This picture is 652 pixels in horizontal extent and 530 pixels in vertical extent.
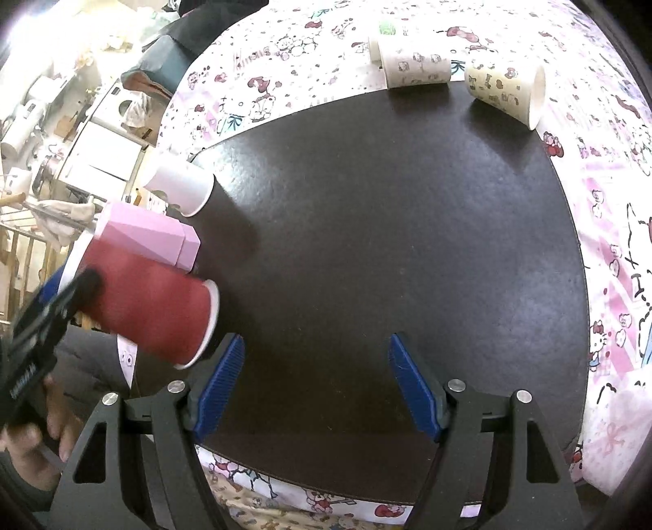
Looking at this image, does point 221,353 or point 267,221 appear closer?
point 221,353

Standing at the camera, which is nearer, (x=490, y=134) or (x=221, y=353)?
(x=221, y=353)

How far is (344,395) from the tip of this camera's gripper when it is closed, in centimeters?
7.0

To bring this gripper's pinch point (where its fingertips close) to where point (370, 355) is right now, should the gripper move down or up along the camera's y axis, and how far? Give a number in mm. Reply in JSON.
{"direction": "down", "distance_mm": 23}

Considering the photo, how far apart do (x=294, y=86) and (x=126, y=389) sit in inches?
20.11

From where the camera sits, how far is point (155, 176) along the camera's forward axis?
9.02 inches

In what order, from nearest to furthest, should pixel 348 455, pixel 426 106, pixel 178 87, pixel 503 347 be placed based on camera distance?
pixel 503 347 → pixel 348 455 → pixel 426 106 → pixel 178 87

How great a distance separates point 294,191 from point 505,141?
0.209m

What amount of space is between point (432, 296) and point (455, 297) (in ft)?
0.055

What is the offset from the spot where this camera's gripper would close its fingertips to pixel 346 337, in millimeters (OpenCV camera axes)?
(21, 12, 50)

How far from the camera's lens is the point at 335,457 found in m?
0.155

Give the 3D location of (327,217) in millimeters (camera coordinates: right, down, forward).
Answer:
(10, -46, 212)

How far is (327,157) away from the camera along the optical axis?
8.99 inches

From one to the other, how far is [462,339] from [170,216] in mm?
392

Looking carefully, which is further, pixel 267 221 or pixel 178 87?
pixel 178 87

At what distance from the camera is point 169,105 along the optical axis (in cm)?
39.5

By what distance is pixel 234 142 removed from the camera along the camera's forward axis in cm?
30.8

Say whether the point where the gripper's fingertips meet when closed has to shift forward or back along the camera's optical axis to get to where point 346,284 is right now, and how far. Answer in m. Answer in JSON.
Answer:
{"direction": "forward", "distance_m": 0.060}

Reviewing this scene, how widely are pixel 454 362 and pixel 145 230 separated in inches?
11.59

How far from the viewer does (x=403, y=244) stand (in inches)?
7.01

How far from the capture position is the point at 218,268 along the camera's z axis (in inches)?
10.00

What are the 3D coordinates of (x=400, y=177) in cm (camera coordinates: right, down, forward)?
(7.1, -7.7, 19.1)

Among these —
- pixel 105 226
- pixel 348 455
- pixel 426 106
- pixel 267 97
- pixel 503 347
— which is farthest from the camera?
pixel 267 97

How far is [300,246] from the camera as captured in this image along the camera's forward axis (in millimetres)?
216

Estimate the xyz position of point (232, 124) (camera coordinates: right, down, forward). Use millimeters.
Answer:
(-126, -223, 321)

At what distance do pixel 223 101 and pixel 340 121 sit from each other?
243 mm

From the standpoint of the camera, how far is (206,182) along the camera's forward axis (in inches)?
11.25
